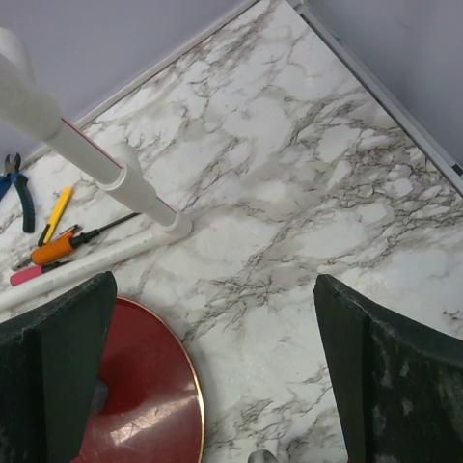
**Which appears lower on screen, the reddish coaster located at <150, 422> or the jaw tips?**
In the photo, the reddish coaster located at <150, 422> appears lower than the jaw tips.

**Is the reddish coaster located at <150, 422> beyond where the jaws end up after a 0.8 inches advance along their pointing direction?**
Yes

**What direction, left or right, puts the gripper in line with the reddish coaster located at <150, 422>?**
Left, no doubt.

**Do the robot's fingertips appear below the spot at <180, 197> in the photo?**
Yes.

